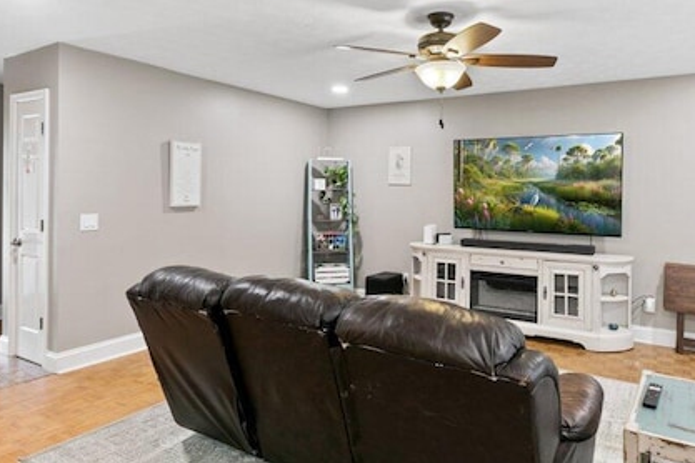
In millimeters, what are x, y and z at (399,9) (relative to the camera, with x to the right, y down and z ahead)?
(324, -1365, 2908)

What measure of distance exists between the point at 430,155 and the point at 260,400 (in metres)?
4.03

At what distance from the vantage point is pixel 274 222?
19.8 feet

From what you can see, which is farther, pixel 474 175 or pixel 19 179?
pixel 474 175

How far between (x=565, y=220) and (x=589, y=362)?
1436 mm

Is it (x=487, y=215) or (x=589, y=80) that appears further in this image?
(x=487, y=215)

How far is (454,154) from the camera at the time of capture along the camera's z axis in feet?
18.3

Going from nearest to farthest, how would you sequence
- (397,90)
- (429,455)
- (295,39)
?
(429,455) < (295,39) < (397,90)

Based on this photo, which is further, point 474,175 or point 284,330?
point 474,175

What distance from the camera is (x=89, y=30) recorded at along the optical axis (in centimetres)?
364

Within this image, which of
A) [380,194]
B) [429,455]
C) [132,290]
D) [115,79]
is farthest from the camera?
[380,194]

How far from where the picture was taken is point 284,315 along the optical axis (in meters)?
2.06

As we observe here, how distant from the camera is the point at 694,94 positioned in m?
4.11

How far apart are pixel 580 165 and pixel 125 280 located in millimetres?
4401

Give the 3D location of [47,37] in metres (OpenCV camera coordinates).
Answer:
(-2.20, -1.46, 3.85)

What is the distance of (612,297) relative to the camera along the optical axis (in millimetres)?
4413

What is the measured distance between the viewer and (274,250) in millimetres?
6047

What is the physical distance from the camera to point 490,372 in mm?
1505

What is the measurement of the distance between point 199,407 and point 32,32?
294cm

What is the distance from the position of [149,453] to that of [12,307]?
8.30 ft

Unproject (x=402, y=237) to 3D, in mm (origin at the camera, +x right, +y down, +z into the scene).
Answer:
(714, 63, 6136)

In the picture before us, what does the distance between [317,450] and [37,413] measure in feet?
7.21

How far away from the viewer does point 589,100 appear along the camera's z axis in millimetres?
4677
